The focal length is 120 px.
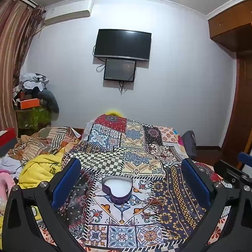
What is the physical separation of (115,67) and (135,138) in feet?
3.385

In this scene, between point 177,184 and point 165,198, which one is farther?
point 177,184

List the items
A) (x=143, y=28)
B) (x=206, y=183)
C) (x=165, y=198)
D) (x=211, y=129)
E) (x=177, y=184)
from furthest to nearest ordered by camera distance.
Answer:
(x=211, y=129) > (x=143, y=28) > (x=177, y=184) > (x=165, y=198) > (x=206, y=183)

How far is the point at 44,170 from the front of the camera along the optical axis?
0.424 meters

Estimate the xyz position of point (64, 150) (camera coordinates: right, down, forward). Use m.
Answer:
(-0.375, 0.148, 0.647)

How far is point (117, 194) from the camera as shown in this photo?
0.311m

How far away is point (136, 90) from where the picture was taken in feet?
5.148

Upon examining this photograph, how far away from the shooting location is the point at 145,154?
2.010ft

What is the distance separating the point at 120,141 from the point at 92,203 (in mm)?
527

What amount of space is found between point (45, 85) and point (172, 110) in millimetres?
1913

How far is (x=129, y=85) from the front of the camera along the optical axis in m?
1.550

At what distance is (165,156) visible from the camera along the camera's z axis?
71.9 centimetres

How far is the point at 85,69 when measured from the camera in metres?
1.464

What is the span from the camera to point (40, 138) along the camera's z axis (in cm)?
92.6

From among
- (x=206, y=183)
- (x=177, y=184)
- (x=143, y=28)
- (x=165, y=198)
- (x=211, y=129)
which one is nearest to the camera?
(x=206, y=183)

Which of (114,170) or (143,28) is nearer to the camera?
(114,170)

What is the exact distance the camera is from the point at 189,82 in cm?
151.8

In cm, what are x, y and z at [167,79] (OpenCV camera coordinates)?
(58.4, -65.5, 151.3)

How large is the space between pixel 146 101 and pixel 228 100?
5.440 feet

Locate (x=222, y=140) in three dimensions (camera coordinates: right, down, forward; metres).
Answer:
(1.921, 0.304, 1.816)

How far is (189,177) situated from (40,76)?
1.840m

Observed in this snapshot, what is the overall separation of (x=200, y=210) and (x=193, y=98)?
171.5 centimetres

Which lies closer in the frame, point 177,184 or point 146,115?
point 177,184
